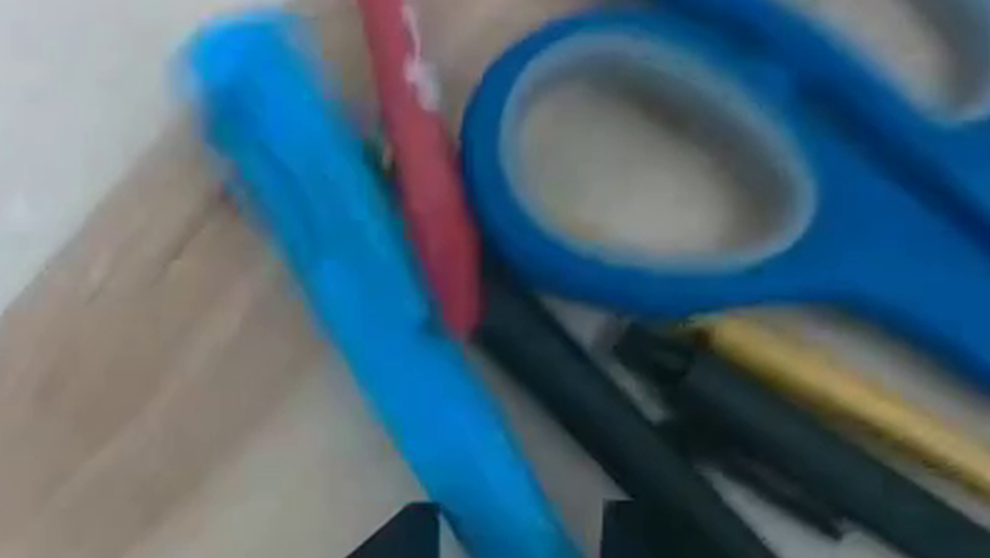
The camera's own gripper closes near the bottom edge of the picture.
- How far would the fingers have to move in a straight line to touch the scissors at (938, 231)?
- 7 centimetres.
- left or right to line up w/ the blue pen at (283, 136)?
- Left.
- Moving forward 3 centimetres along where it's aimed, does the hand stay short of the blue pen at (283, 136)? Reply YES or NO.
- NO.
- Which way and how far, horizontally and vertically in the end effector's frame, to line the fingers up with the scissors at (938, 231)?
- Right: 6 centimetres, up: 4 centimetres.
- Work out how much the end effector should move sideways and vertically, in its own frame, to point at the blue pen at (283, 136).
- Left: 3 centimetres, up: 5 centimetres.
